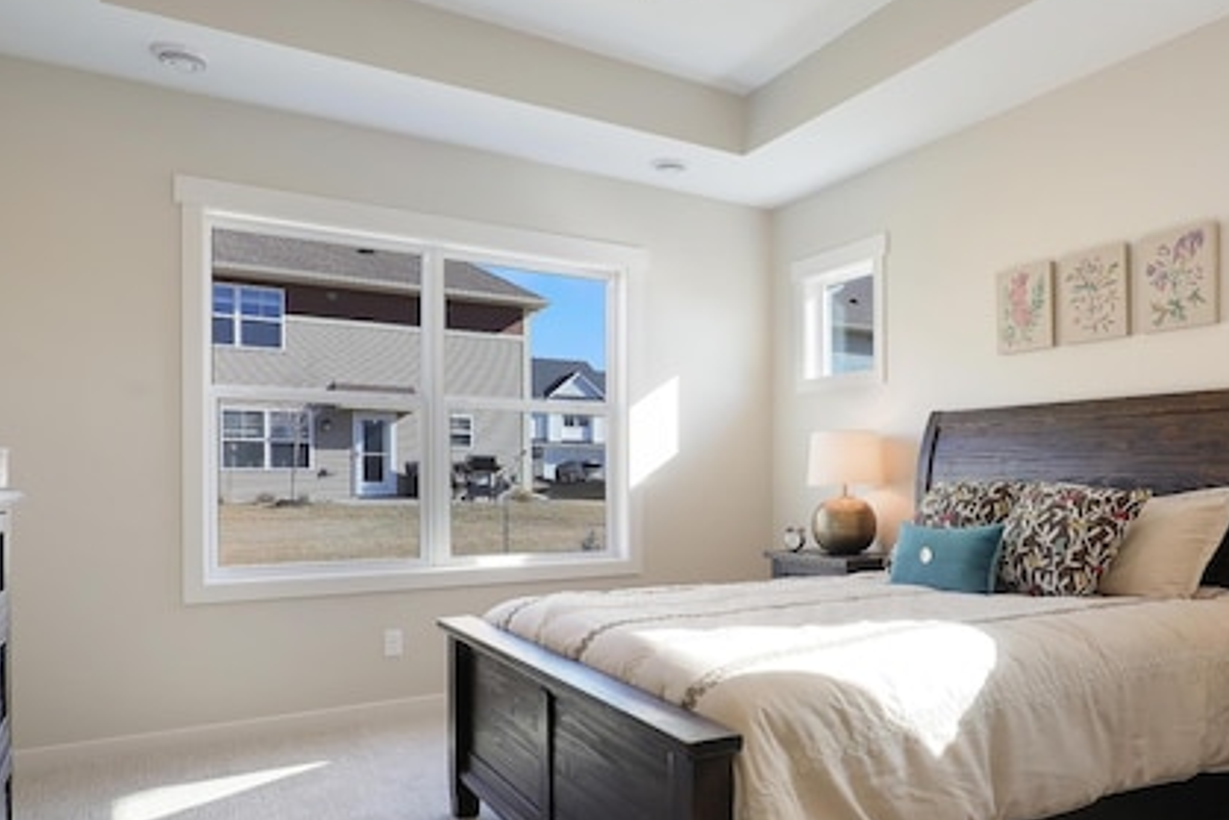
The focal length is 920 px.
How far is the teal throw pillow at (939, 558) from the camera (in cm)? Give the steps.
Edges: (890, 556), (998, 558)
Physical size ≈ 38.3 cm
Apparent size = √((998 - 890)² + (558 - 556)²) = 108 px
Distance from the camera = focal length · physical size / apparent size = 920 · 38.3 / 108 = 326.3 cm
